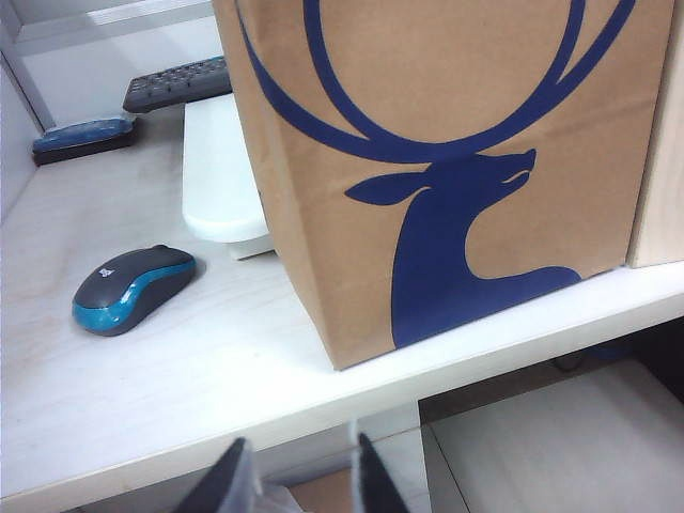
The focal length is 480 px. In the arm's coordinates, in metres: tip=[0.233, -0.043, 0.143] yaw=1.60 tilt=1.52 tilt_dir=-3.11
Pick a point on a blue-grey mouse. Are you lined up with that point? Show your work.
Blue-grey mouse: at (133, 288)
Where the gripper would land if it went straight down: below the picture
Offset right in the picture ~ -0.164 m
Offset up in the picture ~ 0.220 m
Picture right, in the arm's axes = (cos(yaw), sin(yaw)) = (cos(1.60), sin(1.60)) = (-0.029, 1.000)
Picture up, in the arm's axes = (-sin(yaw), cos(yaw)) = (-1.000, -0.029)
Move = offset right * picture right + offset up * picture up = -0.164 * (-0.029, 1.000) + 0.220 * (-1.000, -0.029) = (-0.215, -0.170) m
Goal = tip + move = (0.233, -0.043) + (-0.215, -0.170) = (0.018, -0.213) m
Distance to move = sqrt((-0.215)**2 + (-0.170)**2) = 0.274 m
Lined up (within 0.02 m)? 0.274 >= 0.02, so no
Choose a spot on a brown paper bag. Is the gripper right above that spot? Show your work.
Brown paper bag: at (448, 159)
Where the gripper would land if it went straight down: below the picture
Offset right in the picture ~ 0.054 m
Offset up in the picture ~ 0.166 m
Picture right, in the arm's axes = (cos(yaw), sin(yaw)) = (cos(1.60), sin(1.60)) = (-0.029, 1.000)
Picture up, in the arm's axes = (-sin(yaw), cos(yaw)) = (-1.000, -0.029)
Move = offset right * picture right + offset up * picture up = 0.054 * (-0.029, 1.000) + 0.166 * (-1.000, -0.029) = (-0.168, 0.049) m
Goal = tip + move = (0.233, -0.043) + (-0.168, 0.049) = (0.065, 0.006) m
Distance to move = sqrt((-0.168)**2 + 0.049**2) = 0.175 m
Lined up (within 0.02 m)? 0.175 >= 0.02, so no
